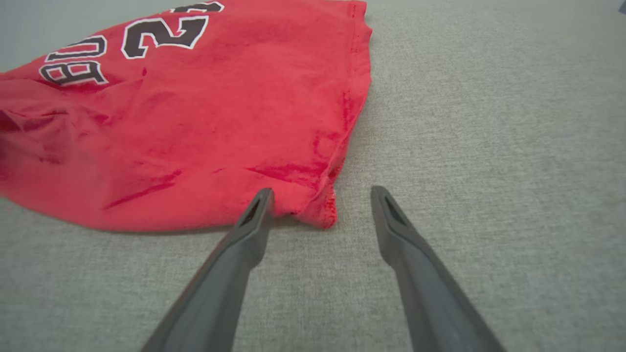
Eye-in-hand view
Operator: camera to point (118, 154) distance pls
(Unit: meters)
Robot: 0.143 m
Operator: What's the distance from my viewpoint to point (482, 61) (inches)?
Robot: 7.2 in
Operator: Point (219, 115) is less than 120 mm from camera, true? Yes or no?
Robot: no
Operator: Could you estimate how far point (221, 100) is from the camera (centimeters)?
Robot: 16.8 cm
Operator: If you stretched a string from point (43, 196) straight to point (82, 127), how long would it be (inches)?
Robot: 2.0 in
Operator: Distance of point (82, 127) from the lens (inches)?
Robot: 6.0 in
